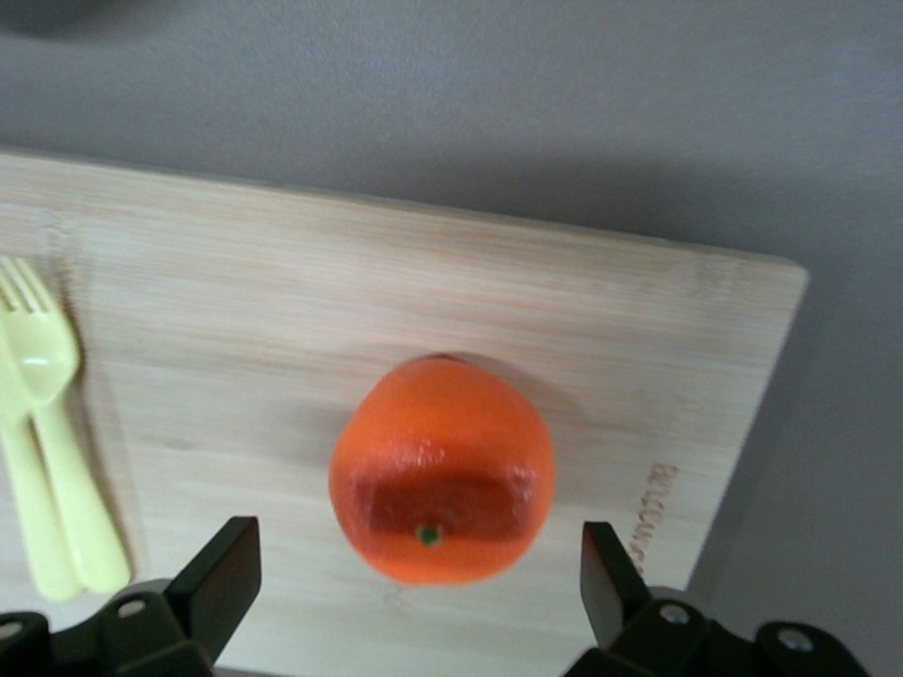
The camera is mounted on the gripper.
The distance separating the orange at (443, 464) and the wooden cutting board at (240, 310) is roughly 9.6 centimetres.
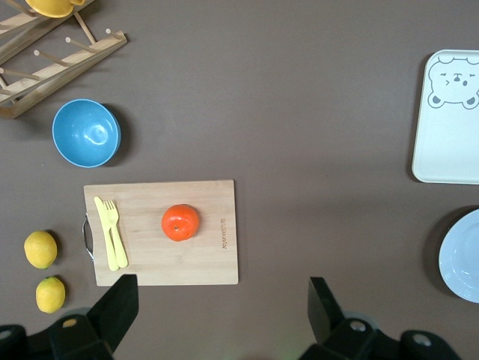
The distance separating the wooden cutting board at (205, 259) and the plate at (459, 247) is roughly 56.4 centimetres.
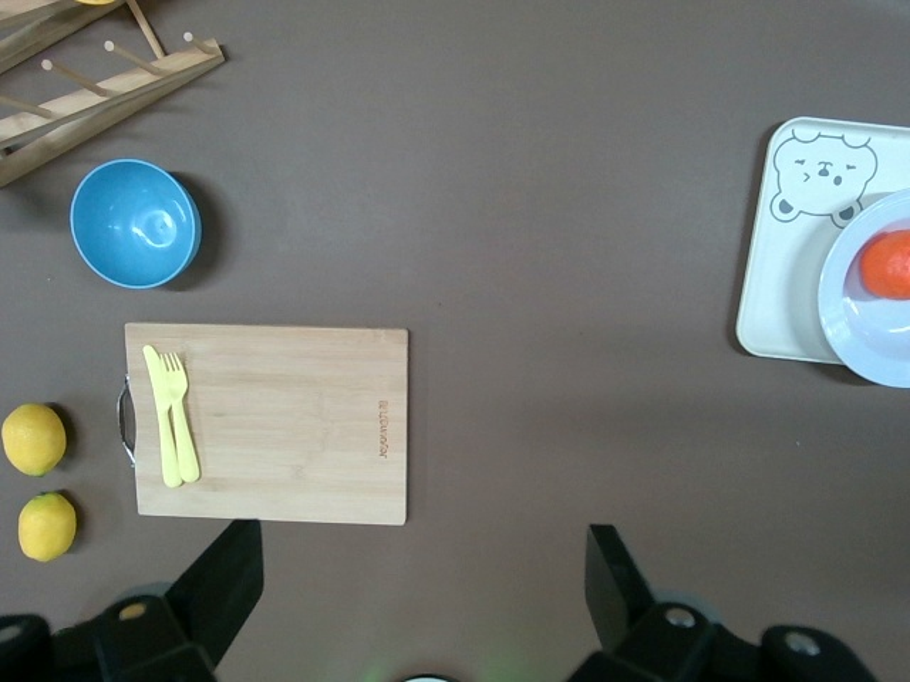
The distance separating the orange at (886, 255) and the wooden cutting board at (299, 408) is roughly 66.4 centimetres.
